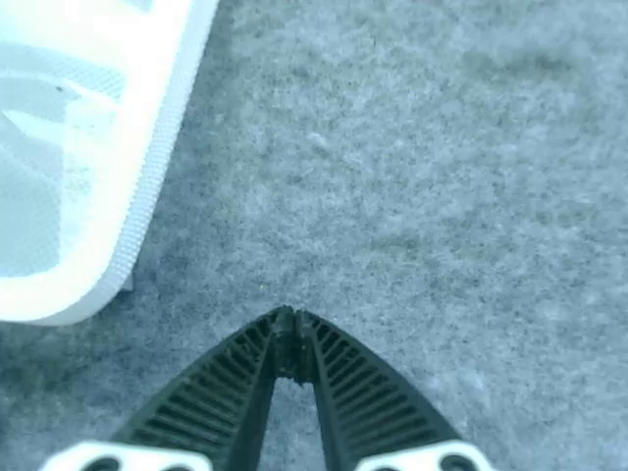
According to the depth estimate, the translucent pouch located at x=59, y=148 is 14.0 cm from the camera.
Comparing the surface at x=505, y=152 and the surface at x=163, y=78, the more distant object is the surface at x=505, y=152.
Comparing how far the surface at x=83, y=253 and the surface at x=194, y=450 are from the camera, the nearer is the surface at x=194, y=450.
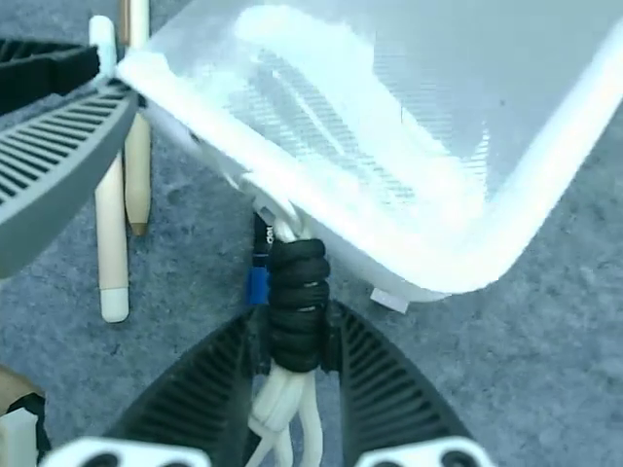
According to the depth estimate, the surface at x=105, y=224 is 19.9 cm from the camera.
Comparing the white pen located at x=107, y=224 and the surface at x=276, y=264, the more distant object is the white pen located at x=107, y=224.
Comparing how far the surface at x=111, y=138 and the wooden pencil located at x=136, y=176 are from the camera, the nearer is the surface at x=111, y=138.
